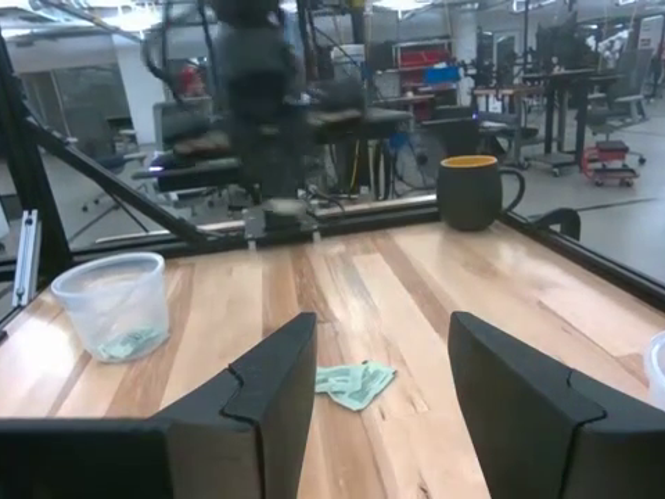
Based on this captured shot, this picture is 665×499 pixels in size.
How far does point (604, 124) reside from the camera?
3839 mm

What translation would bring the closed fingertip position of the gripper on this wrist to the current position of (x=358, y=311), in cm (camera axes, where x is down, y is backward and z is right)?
(5.1, -40.8, 1.7)

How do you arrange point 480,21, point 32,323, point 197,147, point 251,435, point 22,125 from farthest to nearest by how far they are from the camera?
point 480,21, point 22,125, point 32,323, point 197,147, point 251,435

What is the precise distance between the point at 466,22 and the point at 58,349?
151.44 inches

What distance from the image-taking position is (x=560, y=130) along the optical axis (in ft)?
12.610

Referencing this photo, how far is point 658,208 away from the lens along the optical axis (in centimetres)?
339.0

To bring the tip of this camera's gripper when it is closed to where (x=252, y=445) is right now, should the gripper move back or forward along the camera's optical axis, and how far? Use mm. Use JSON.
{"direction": "back", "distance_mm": 52}

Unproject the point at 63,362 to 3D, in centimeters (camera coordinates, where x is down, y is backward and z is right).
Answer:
(11.6, -46.4, -27.6)

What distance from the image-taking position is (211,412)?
0.199ft

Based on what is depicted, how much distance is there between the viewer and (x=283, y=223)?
2.550ft

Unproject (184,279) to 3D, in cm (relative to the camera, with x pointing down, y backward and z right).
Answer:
(4.3, -65.5, -21.2)

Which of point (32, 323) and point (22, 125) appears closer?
point (32, 323)

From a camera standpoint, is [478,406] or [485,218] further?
[485,218]

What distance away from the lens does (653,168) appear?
3857 millimetres

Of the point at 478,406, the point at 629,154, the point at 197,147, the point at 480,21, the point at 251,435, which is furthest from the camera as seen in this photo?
the point at 629,154

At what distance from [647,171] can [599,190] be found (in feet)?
1.975

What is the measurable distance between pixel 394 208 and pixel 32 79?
12.585 feet

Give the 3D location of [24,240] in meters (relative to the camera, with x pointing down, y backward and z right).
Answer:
(-0.013, -0.663, -0.450)

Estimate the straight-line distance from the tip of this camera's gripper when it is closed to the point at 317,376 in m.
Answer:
0.310

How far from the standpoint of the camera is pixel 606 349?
0.401 meters

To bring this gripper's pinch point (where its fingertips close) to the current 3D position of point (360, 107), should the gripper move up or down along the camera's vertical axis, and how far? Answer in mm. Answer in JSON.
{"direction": "up", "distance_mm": 149}

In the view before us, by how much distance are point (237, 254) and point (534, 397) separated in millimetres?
692

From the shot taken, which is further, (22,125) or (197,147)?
(22,125)

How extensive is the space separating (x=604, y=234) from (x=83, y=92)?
4.005 meters

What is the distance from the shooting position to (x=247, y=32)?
1.180ft

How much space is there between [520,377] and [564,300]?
1.586 feet

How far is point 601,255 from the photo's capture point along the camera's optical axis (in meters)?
0.564
